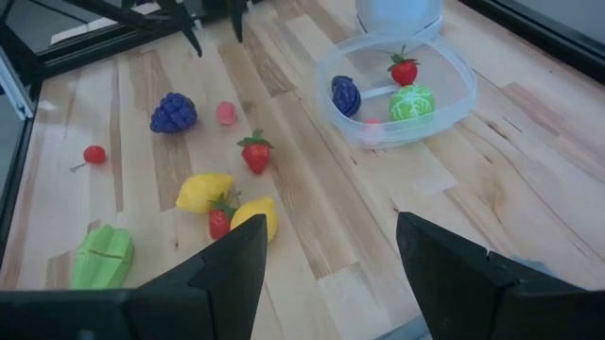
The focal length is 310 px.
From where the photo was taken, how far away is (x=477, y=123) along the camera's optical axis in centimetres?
35.9

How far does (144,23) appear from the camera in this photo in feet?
1.854

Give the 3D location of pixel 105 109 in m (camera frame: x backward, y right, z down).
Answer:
(-0.489, -0.318, -0.101)

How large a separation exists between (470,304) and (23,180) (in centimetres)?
55.2

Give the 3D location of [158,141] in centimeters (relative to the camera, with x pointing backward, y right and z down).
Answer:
(-42.6, -20.2, -4.3)

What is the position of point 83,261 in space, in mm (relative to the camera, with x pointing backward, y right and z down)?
(-289, -209, 85)

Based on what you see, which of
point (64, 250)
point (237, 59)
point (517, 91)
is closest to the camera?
point (64, 250)

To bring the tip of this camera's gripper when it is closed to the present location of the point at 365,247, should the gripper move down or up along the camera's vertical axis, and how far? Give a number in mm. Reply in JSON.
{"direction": "down", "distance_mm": 54}

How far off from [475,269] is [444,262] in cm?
1.1

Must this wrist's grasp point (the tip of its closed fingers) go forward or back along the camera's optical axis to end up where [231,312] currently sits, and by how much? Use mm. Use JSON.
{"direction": "back", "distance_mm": 40}

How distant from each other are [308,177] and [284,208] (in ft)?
0.153

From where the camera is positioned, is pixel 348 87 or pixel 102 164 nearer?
pixel 348 87

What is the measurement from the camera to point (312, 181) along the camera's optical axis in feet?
1.142

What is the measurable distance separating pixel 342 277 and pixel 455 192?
145 millimetres

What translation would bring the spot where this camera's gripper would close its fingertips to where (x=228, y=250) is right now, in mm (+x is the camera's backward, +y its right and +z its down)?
(33, -29, 1)

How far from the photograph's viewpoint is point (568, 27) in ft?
1.323

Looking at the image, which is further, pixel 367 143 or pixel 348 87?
pixel 348 87

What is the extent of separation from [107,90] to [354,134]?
443 millimetres

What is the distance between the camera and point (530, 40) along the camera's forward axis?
0.424m

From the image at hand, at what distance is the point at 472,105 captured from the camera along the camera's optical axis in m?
0.322

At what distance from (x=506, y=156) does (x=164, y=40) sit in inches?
23.63

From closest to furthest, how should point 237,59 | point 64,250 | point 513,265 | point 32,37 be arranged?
point 513,265, point 64,250, point 237,59, point 32,37

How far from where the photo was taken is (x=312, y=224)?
318mm

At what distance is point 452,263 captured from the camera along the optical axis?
0.073m

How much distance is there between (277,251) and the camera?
1.003ft

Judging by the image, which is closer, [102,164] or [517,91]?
[517,91]

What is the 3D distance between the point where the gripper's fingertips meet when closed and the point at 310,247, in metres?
0.201
